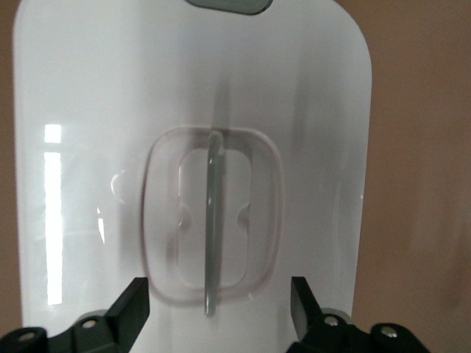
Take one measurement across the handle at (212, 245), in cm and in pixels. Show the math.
Actual size: about 15.4 cm
Endpoints: (211, 316), (216, 132)
Size in the image = sqrt((216 - 211)^2 + (316 - 132)^2) = 184 px
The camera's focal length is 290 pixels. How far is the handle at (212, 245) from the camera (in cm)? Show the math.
Depth = focal length * actual size / size in the image = 290 * 15.4 / 184 = 24.3 cm
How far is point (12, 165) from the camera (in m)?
0.287
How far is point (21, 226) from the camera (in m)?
0.191
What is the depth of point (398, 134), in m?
0.391
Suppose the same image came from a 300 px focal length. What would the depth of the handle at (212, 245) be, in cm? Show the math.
Depth = focal length * actual size / size in the image = 300 * 15.4 / 184 = 25.1 cm
